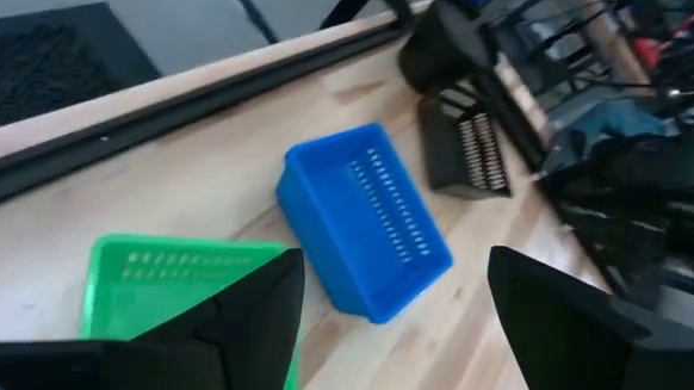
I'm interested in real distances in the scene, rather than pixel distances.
Prompt: Checking: how far is the point at x=62, y=153 from the point at x=447, y=166? Tell me briefly.
Response: ~36.3 centimeters

Prompt: Are the camera and the point at x=513, y=376 more than 70 centimeters apart? True or false?
Response: false

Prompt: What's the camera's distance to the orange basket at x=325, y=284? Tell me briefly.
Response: No orange basket in view, so I can't say.

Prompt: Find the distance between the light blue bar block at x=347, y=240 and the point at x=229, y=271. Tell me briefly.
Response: I can't see the light blue bar block here.

Prompt: Please determine how far apart the point at x=640, y=85 and the green basket at x=155, y=277 are. Tell me briefly.
Response: Best guess: 196.3 centimeters.

